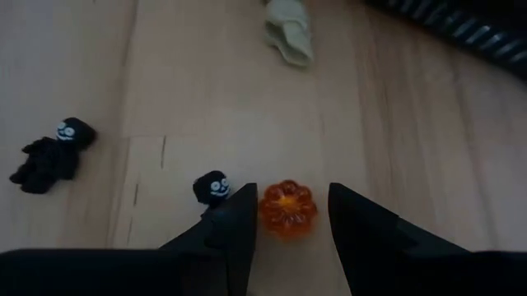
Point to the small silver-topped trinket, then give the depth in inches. I can't see the small silver-topped trinket here.
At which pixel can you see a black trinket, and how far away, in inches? (212, 187), 4.1 inches
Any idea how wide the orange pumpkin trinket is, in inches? approximately 0.9 inches
